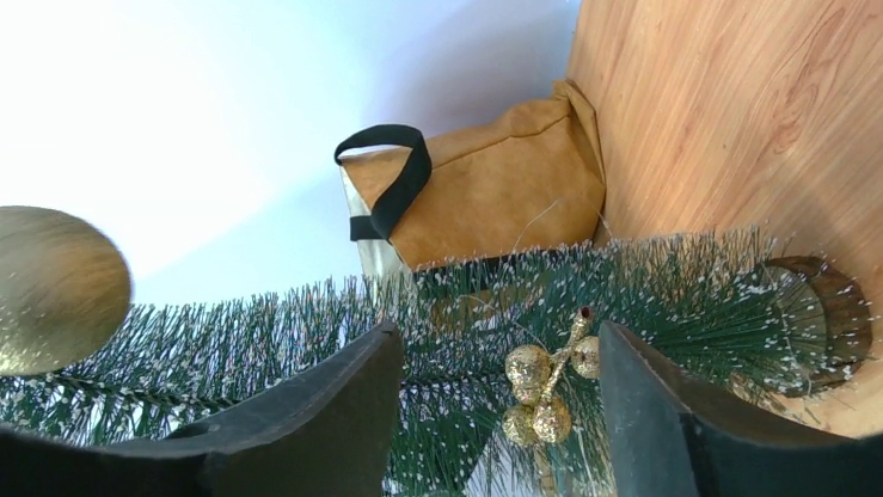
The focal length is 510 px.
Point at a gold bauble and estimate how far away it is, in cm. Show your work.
Location: (62, 268)
Opposite edges: (64, 214), (64, 366)
Size in the image = 366 - 214 = 152 px
Physical size ≈ 3.9 cm
Depth = focal length * physical size / size in the image = 510 * 3.9 / 152 = 13.1 cm
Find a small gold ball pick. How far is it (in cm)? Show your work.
Location: (587, 347)
Opposite edges: (585, 337), (585, 378)
Size in the image = 378 - 337 = 41 px
Physical size ≈ 1.5 cm
Depth = focal length * physical size / size in the image = 510 * 1.5 / 41 = 18.7 cm
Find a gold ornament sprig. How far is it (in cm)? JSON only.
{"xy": [537, 418], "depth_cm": 18.9}
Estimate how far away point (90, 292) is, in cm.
12.8
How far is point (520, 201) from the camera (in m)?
0.55
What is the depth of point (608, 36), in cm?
52.0
